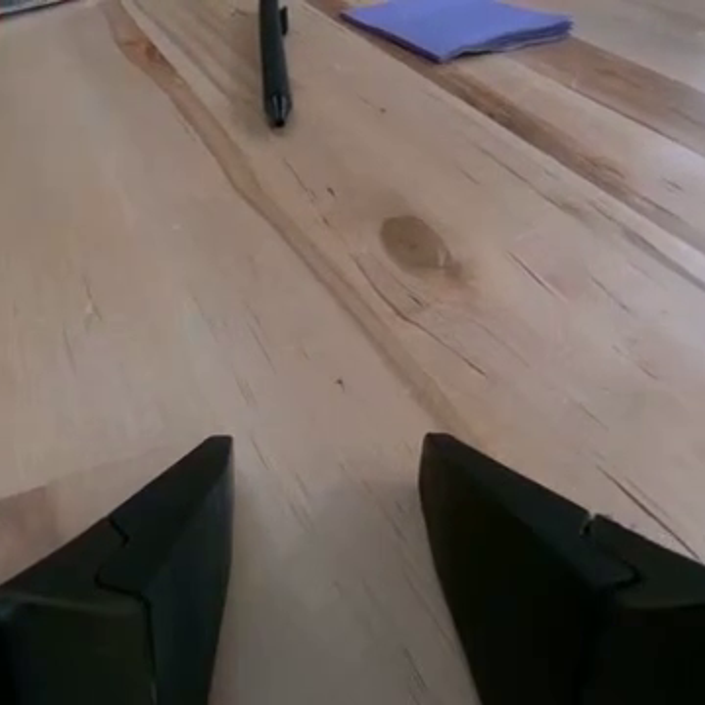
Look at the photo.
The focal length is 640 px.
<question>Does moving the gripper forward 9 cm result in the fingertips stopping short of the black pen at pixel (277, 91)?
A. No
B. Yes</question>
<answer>B.</answer>
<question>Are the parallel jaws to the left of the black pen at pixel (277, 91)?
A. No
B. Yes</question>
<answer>A.</answer>
